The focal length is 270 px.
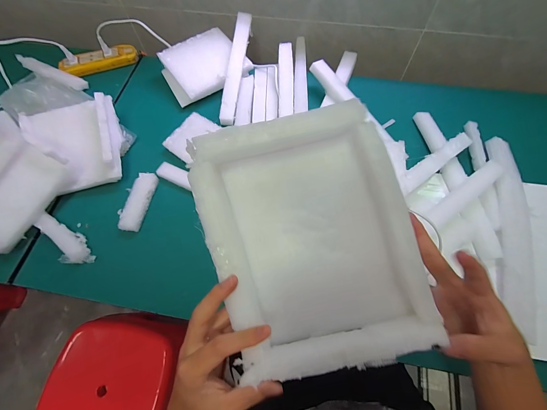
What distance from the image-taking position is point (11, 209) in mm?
465

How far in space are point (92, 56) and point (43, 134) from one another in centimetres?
27.2

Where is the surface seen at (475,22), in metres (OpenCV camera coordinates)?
(0.498, -0.450, 0.659)

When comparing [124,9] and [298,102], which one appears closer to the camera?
[298,102]

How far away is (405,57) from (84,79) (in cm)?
85.0

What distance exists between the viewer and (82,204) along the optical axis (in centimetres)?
52.7

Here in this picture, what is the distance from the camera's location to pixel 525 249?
42.2cm

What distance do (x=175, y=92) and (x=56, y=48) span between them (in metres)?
0.310

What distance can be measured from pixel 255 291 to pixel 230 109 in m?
0.443

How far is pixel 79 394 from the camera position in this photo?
2.048 ft

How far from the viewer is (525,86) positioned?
28.80 inches

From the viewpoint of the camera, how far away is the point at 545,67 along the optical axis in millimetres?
691

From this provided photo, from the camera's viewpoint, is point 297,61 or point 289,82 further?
point 297,61

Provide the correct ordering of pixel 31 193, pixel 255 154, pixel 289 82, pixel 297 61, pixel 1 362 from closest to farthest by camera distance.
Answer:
pixel 255 154
pixel 31 193
pixel 289 82
pixel 297 61
pixel 1 362

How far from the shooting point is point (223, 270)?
238mm

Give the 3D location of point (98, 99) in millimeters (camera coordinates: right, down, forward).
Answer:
(-341, -205, 519)

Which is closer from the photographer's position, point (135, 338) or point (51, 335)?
point (135, 338)

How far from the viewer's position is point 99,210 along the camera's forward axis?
51.8cm

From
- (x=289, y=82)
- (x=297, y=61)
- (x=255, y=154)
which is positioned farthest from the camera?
(x=297, y=61)

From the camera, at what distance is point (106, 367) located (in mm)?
663

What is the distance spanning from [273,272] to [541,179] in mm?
764

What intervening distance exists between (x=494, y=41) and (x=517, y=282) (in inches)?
24.46

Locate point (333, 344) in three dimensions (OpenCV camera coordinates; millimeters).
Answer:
(54, 126, 240)
